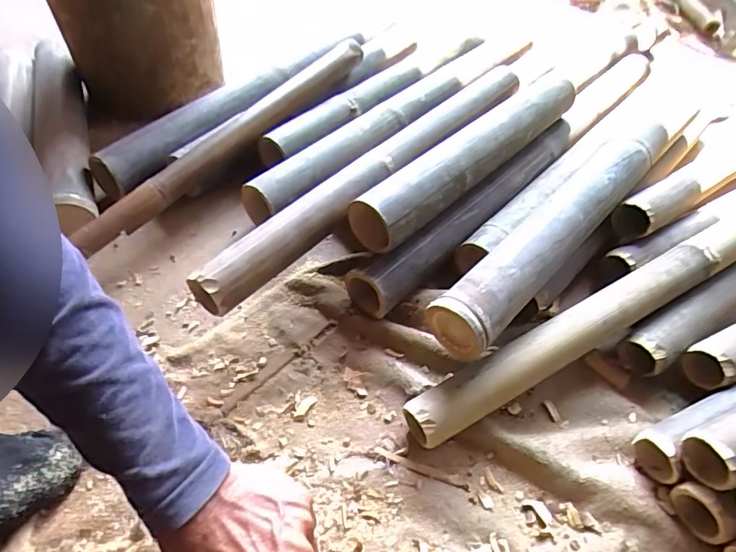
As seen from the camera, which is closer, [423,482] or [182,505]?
[182,505]

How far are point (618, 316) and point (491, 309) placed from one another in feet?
0.559

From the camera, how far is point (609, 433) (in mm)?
548

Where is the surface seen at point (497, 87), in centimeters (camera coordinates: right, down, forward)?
(21.8, -31.7, 82.7)

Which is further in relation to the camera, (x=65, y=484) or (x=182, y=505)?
(x=65, y=484)

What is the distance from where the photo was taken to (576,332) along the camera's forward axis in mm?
561

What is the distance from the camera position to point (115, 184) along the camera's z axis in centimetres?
72.0

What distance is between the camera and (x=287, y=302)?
647mm

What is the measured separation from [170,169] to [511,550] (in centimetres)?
63.3

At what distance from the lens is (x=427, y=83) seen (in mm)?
919

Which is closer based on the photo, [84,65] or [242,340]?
[242,340]

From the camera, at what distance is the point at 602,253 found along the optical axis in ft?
2.271

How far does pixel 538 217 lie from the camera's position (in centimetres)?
63.6

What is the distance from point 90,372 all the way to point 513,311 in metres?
0.413

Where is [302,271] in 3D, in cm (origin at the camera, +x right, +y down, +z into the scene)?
(-9.0, -0.6, 68.0)

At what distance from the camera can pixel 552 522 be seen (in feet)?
1.615

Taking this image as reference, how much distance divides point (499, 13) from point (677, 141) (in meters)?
0.533

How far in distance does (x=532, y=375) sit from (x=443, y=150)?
319 mm

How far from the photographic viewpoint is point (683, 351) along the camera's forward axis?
0.587m

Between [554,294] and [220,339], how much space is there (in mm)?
429

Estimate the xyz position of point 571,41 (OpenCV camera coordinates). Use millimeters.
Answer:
(473, -545, 1139)

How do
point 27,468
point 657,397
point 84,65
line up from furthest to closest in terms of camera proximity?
point 84,65 > point 657,397 > point 27,468

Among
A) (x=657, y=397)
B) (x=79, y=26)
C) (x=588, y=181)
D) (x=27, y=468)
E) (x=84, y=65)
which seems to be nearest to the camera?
(x=27, y=468)
